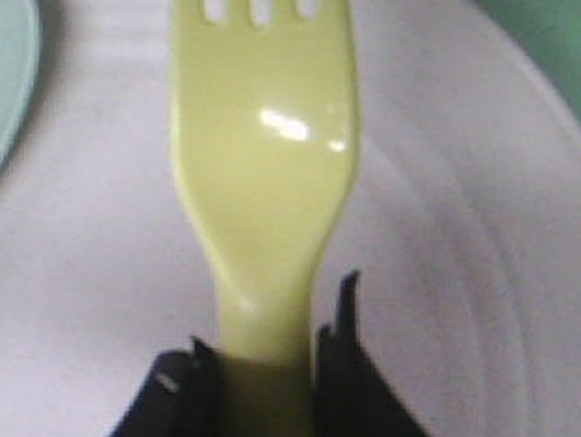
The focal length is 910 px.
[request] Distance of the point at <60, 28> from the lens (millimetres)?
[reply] 208 mm from the camera.
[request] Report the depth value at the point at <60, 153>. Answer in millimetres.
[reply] Roughly 209 mm.
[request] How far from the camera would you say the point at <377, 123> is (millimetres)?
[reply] Close to 210 mm.
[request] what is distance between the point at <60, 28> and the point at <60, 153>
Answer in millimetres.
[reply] Approximately 29 mm.
